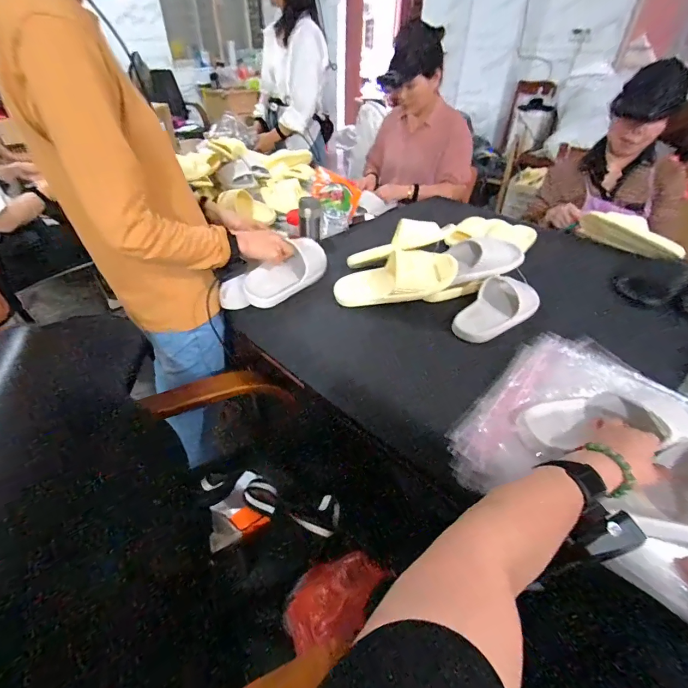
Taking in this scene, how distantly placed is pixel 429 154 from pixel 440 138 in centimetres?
6.9

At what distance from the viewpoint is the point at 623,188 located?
1.245m

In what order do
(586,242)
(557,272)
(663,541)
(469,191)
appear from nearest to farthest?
(663,541) < (586,242) < (557,272) < (469,191)

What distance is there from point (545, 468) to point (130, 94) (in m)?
0.771

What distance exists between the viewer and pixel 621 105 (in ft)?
3.691

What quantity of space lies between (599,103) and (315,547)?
2.695 meters

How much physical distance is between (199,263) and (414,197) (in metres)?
1.085

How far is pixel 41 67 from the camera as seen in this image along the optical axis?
0.483 meters

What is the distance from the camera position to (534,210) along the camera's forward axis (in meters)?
1.354

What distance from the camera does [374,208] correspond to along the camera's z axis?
1474 millimetres

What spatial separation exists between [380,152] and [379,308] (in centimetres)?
107.3

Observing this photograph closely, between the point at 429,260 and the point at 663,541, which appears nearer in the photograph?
the point at 663,541

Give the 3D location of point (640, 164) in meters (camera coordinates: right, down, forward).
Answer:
(0.940, -0.568, 1.172)

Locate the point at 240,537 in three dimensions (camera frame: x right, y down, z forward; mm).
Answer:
(-192, 357, 683)

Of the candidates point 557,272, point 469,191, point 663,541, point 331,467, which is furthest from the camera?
point 469,191

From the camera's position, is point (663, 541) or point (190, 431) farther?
point (190, 431)

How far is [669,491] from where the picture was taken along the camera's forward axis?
45.0 cm

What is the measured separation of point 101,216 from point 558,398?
797 millimetres

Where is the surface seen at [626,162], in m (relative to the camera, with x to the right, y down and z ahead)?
(0.906, -0.584, 1.186)

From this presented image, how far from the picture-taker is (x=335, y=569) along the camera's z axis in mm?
618

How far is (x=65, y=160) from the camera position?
0.544 meters

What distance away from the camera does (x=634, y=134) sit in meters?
1.127

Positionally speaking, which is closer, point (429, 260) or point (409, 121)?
point (429, 260)
